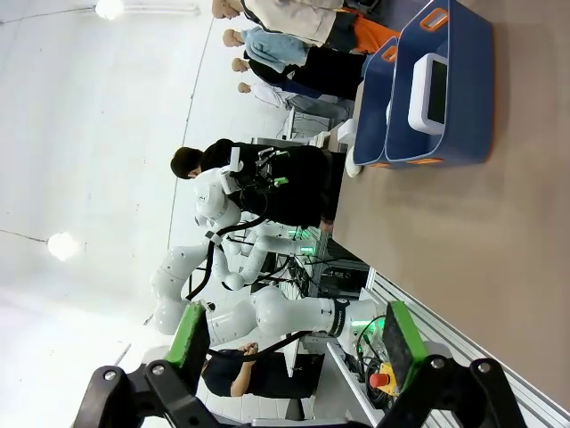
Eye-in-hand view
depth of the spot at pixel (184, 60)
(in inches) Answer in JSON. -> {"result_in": 154.0}
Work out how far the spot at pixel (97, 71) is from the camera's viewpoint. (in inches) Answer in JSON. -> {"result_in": 143.8}
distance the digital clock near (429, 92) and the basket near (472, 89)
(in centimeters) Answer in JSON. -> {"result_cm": 8.9}
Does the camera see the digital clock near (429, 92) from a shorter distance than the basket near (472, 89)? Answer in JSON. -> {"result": false}
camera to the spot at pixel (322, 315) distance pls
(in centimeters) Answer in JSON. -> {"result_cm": 101.6}
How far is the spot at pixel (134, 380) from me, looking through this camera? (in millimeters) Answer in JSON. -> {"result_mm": 84}
